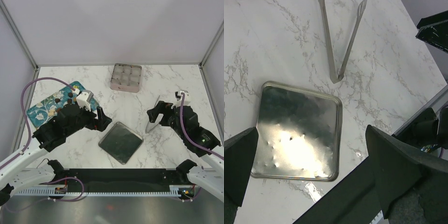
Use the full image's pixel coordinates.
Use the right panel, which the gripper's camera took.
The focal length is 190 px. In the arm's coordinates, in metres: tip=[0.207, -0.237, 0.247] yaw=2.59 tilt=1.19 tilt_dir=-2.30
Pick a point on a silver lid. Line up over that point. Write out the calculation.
Silver lid: pixel (298, 131)
Where the gripper would land: (263, 149)
Gap right in the picture ~ 0.067 m
Gap up in the picture ~ 0.036 m
Picture right, in the arm's axes = (cos(yaw), sin(yaw)) = (cos(2.59), sin(2.59)) = (-0.852, 0.524)
Picture up, in the arm's axes = (-sin(yaw), cos(yaw)) = (-0.524, -0.852)
Move = gap right * picture right + gap up * picture up = 0.067 * (-0.852, 0.524) + 0.036 * (-0.524, -0.852) = (-0.076, 0.004) m
Target = tip + move = (0.207, -0.237) + (-0.076, 0.004) = (0.131, -0.233) m
Length of the move = sqrt((-0.076)**2 + 0.004**2) = 0.076 m
Lined up before the move (within 0.02 m)? 0.076 >= 0.02, so no
